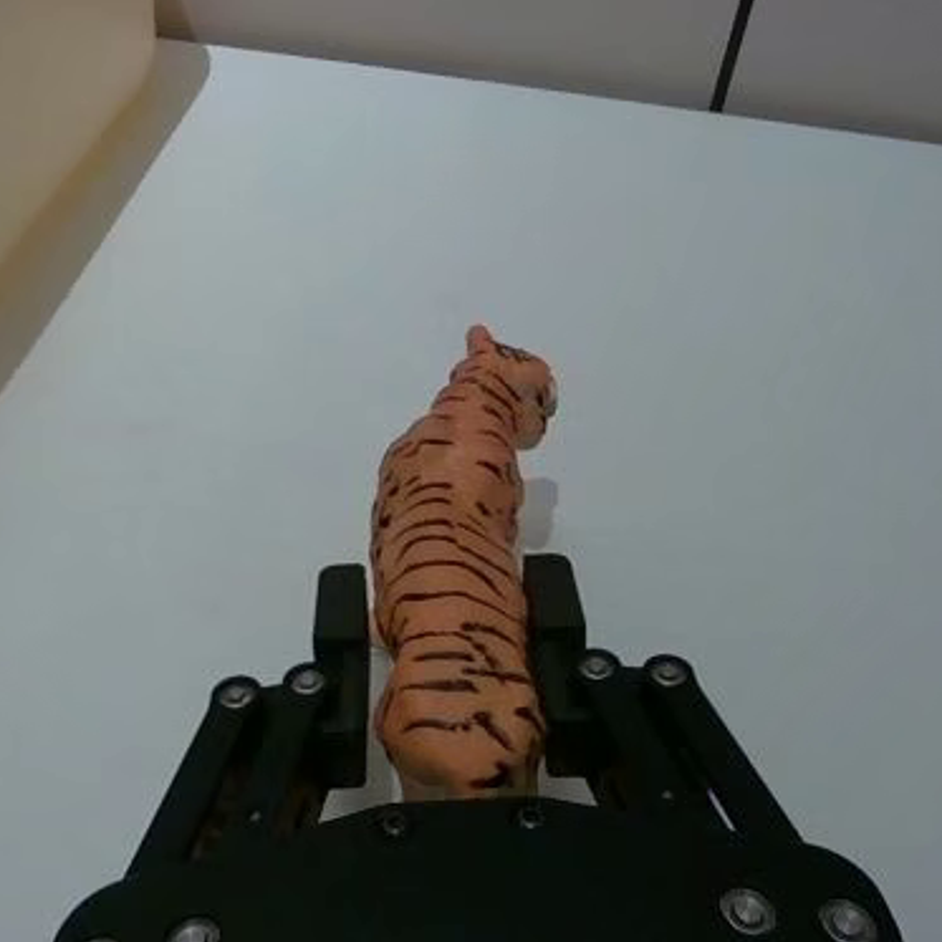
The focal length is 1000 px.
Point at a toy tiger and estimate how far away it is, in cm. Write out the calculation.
Pixel: (463, 559)
Opposite edges: (369, 561), (520, 567)
Apparent span = √((520 − 369)² + (567 − 561)²) = 151 px
True span ≈ 2.5 cm
Distance = focal length × true span ÷ apparent span = 1000 × 2.5 ÷ 151 = 16.6 cm
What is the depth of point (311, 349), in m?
0.263
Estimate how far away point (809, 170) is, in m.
0.341
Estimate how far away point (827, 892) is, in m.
0.102
